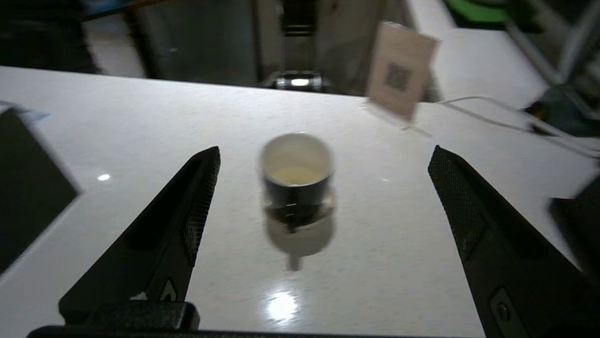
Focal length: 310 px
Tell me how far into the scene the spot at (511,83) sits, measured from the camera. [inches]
It's roughly 25.4 inches from the lens.
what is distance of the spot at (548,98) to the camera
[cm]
Somewhere near 55.1 centimeters.
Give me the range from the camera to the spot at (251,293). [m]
Close to 0.351 meters.
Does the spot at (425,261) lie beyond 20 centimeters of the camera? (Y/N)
Y
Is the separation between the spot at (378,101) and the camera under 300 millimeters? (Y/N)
N
